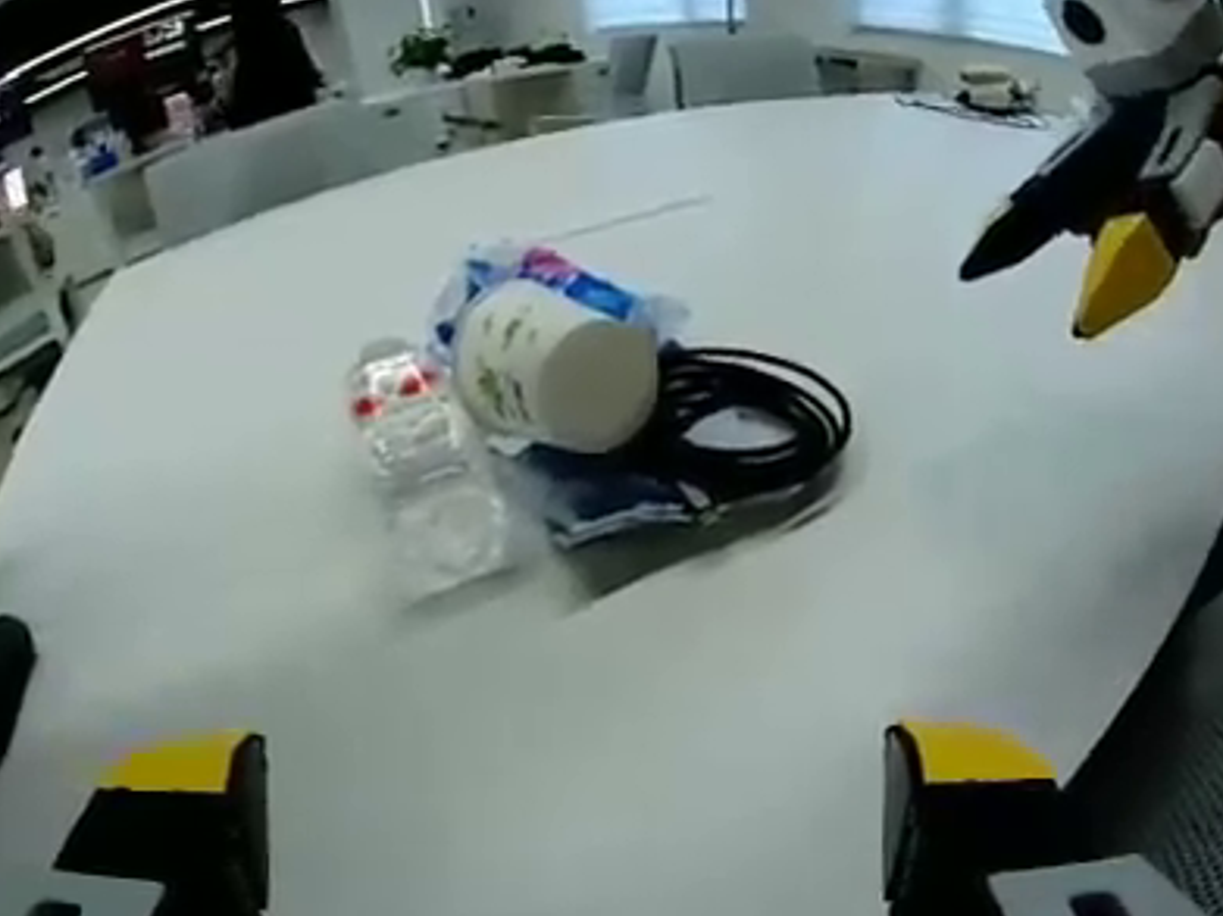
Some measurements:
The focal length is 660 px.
Work out how far the white paper cup is from the camera's viewpoint. Give it in centimetres. Round it. Leave out the unit.
=> 24
What gripper opening do I need for the white paper cup? Give it in centimetres. Round it. Leave out the unit.
=> 6
